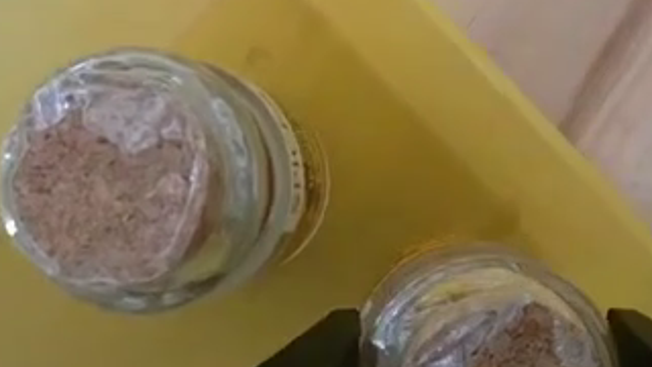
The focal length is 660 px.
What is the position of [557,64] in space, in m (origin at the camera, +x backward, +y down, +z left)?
(-0.140, -0.026, -0.051)

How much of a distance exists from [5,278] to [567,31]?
13.9cm

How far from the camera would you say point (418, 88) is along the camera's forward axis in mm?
145

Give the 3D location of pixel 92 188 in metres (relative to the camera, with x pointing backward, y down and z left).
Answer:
(-0.092, 0.001, 0.030)

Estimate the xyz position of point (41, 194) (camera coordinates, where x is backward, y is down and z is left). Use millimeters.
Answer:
(-94, 2, 37)

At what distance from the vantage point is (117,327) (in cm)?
15.8

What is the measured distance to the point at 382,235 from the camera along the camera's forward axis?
5.78 inches

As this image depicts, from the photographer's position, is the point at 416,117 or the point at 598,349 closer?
the point at 598,349

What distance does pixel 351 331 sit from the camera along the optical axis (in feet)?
0.311

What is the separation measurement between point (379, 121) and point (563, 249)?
50 mm

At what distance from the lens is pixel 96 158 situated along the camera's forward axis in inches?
3.64

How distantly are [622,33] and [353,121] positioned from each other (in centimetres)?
6.2

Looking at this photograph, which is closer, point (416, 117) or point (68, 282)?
point (68, 282)

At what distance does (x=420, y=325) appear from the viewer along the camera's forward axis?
8.5cm

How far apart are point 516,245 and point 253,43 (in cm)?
7.3

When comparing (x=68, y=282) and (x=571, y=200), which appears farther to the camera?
(x=571, y=200)

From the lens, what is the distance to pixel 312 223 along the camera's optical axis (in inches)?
5.58

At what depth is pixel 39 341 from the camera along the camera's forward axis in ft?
0.528

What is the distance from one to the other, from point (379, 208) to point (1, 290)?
3.52 inches

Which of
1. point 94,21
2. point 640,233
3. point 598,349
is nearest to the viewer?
point 598,349

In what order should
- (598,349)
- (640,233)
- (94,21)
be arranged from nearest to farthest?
(598,349)
(640,233)
(94,21)

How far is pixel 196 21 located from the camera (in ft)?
0.506

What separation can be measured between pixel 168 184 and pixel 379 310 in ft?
0.111
